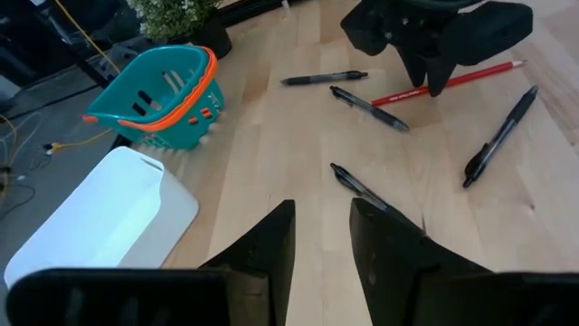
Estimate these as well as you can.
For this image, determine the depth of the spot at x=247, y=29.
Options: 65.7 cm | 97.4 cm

65.7 cm

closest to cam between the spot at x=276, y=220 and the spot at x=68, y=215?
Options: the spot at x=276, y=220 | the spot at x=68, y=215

the spot at x=276, y=220

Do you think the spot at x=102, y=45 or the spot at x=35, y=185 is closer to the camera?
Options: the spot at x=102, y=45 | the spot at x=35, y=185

the spot at x=35, y=185

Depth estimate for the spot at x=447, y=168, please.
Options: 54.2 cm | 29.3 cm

29.3 cm

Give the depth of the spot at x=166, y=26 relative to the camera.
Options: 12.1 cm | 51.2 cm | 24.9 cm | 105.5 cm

51.2 cm

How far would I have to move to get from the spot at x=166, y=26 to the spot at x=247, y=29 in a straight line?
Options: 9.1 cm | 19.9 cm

19.9 cm

